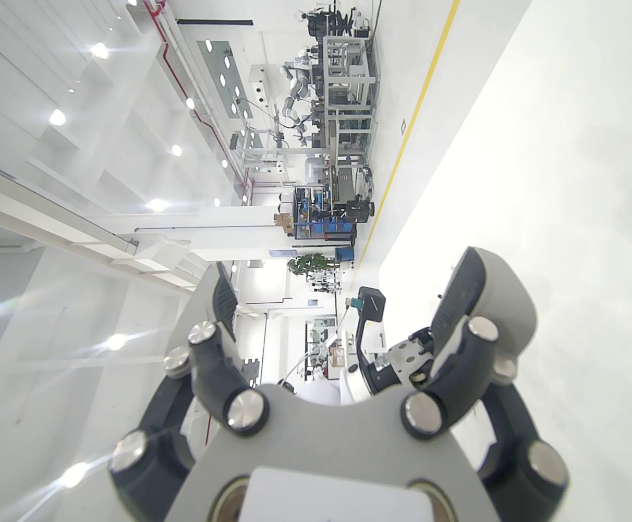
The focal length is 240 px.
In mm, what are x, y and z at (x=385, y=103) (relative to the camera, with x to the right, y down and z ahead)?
(958, -2165, 2962)

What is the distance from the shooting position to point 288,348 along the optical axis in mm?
6986

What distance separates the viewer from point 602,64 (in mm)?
142

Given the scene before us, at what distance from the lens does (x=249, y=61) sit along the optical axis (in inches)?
205.39

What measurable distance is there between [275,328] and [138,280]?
140.14 inches

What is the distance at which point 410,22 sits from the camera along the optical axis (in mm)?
2030

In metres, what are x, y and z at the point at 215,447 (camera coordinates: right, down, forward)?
(-0.023, 0.043, 0.059)

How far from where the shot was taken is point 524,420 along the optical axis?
64 millimetres

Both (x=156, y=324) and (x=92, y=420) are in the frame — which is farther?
(x=156, y=324)

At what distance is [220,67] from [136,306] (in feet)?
18.795

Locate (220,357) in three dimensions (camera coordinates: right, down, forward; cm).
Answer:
(-2.9, 3.0, 7.8)

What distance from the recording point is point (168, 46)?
4.915 m

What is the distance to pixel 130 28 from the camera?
4172 millimetres

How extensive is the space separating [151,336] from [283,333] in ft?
10.269

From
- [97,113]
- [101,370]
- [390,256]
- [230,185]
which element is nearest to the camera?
[390,256]

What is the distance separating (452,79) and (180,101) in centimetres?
611.2

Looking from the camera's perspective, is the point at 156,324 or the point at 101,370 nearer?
the point at 101,370

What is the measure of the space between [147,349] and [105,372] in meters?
0.709

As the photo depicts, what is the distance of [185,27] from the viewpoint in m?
5.036

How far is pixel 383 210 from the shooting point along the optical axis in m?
3.310

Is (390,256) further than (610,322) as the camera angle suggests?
Yes

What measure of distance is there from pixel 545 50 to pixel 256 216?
5.679m

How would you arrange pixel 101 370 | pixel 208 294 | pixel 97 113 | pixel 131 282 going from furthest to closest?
pixel 131 282, pixel 101 370, pixel 97 113, pixel 208 294
